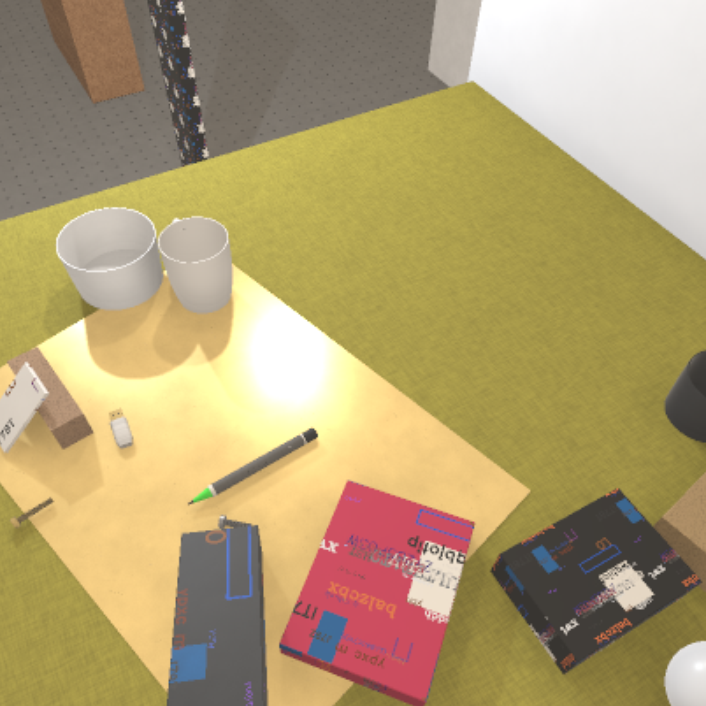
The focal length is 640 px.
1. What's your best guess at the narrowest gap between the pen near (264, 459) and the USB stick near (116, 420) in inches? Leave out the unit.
3
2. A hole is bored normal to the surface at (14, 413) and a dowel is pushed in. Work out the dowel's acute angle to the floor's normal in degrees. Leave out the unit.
38
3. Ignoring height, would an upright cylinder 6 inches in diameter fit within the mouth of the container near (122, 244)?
no
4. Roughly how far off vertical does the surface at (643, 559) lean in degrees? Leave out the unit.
90
